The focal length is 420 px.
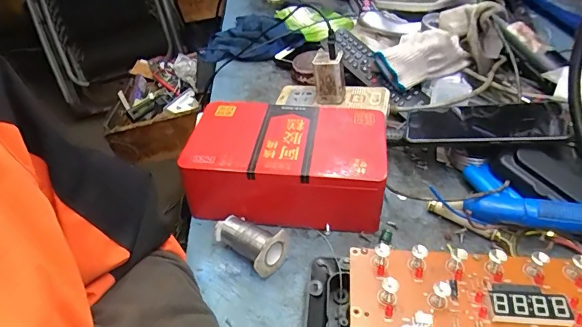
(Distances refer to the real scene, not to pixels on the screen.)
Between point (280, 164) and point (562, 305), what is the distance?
0.805 ft

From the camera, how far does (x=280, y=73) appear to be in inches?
27.60

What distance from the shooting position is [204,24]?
6.569 feet

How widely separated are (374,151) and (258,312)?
0.187 metres

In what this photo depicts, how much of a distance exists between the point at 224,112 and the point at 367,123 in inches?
6.30

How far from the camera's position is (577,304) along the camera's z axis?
29.0 cm

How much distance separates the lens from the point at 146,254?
1.061ft

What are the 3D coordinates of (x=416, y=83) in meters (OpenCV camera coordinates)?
(0.177, -0.112, 0.588)

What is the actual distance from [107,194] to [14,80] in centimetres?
8.8

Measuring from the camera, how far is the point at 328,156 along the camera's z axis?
0.410 meters

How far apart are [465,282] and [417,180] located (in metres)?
0.202

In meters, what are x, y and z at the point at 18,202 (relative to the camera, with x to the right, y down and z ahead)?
(-0.141, 0.020, 0.215)

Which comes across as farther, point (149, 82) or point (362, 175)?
point (149, 82)

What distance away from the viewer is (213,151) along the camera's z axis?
0.424 meters

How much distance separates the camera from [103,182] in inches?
11.04

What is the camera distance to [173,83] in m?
0.959

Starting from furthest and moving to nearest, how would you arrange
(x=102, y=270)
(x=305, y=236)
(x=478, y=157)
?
1. (x=478, y=157)
2. (x=305, y=236)
3. (x=102, y=270)

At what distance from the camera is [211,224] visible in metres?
0.446

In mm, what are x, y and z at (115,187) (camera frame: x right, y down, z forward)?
(-122, 16, 289)

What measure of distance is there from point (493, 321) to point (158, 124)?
0.696m

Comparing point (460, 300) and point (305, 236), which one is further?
point (305, 236)

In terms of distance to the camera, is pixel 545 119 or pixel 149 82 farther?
pixel 149 82

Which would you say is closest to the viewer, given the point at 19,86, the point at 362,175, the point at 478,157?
the point at 19,86
